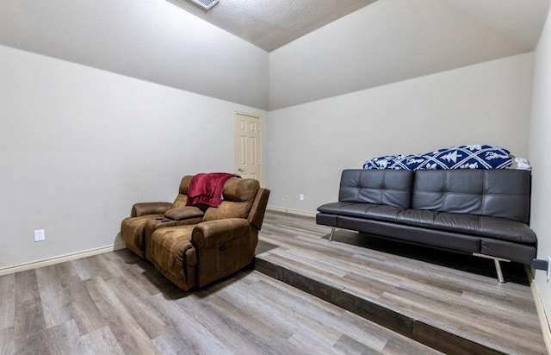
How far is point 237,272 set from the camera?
2.34m

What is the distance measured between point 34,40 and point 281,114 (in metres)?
3.68

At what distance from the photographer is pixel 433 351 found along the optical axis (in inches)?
51.6

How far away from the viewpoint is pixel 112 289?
2004 millimetres

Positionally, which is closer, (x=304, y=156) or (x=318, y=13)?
(x=318, y=13)

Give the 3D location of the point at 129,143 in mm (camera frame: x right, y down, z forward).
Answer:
(-1978, -461, 3068)

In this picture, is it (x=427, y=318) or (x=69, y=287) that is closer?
(x=427, y=318)

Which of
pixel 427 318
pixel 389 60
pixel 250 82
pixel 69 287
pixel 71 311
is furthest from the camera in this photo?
pixel 250 82

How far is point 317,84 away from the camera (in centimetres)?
397

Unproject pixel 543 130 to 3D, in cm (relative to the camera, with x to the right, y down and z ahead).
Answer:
(207, -36, 174)

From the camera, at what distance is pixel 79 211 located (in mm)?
2693

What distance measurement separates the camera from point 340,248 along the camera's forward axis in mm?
2682

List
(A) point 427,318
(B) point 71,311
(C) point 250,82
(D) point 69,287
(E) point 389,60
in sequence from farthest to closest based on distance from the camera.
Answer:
(C) point 250,82 > (E) point 389,60 > (D) point 69,287 > (B) point 71,311 > (A) point 427,318

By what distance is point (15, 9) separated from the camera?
2.04 meters

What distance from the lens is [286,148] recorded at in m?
4.88

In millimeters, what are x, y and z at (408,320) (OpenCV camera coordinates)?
(835, 894, 1421)

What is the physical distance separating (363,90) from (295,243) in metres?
2.69

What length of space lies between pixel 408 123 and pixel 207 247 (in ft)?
10.5

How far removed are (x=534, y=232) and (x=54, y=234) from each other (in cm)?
461

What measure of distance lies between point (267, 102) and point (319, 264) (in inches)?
145

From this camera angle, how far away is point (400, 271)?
2.09 m

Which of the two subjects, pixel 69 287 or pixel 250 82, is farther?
pixel 250 82

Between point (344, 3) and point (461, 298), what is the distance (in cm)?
304
